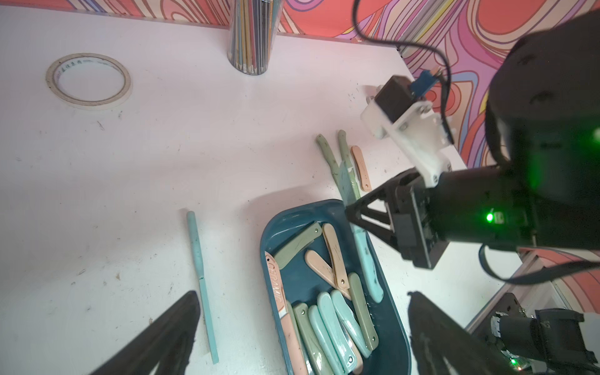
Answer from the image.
<question>gap between jaw tips and the tape roll located at (88, 79)?
[A] 422 mm
[B] 97 mm
[C] 46 mm
[D] 202 mm</question>
<answer>[A] 422 mm</answer>
